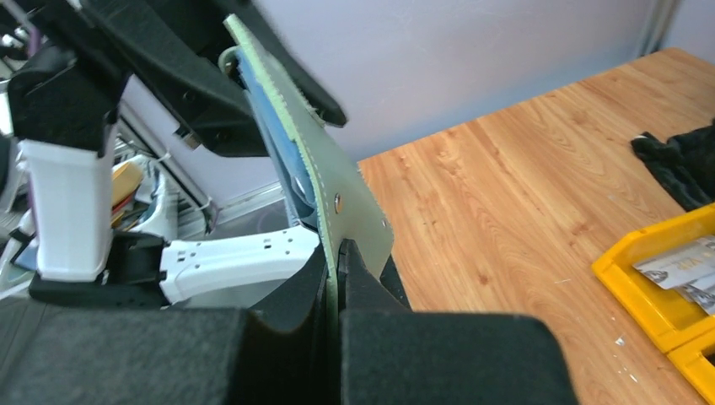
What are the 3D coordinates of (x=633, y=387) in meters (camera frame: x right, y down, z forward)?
(0.316, 0.212, 0.406)

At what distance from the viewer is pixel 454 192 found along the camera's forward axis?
65.3cm

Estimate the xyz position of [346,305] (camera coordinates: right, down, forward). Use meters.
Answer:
(-0.002, 0.023, 0.080)

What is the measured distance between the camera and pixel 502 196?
62.1 cm

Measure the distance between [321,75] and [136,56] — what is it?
0.506 m

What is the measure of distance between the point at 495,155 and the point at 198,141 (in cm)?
58.8

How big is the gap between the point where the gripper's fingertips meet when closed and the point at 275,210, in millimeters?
612

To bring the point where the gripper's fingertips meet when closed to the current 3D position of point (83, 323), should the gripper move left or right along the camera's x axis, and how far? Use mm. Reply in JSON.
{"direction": "left", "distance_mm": 19}

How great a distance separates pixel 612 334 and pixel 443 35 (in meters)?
0.536

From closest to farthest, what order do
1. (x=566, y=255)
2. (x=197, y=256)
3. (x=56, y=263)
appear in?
1. (x=56, y=263)
2. (x=197, y=256)
3. (x=566, y=255)

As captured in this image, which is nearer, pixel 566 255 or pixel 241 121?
pixel 241 121

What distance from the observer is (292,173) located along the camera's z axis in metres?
0.124

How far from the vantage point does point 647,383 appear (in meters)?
0.405

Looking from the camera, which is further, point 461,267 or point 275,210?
point 275,210

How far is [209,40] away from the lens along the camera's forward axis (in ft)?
0.657

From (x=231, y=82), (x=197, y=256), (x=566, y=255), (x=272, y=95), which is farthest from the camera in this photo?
(x=566, y=255)

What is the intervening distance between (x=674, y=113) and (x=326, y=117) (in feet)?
2.429

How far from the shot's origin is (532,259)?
0.535 meters

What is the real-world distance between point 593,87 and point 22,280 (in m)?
1.169

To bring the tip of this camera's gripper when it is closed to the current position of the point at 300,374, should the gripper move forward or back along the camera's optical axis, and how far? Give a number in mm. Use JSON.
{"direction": "back", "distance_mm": 95}

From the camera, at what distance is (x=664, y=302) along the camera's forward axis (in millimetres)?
448

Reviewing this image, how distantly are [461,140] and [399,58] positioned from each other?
0.206m

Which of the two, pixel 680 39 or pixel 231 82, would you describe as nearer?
pixel 231 82

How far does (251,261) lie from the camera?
44.3 centimetres

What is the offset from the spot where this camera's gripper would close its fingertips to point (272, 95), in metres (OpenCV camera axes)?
(-0.021, -0.054, -0.031)

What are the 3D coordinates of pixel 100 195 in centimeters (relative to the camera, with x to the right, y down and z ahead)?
(-22.8, -0.4, 32.3)

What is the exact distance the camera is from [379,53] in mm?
651
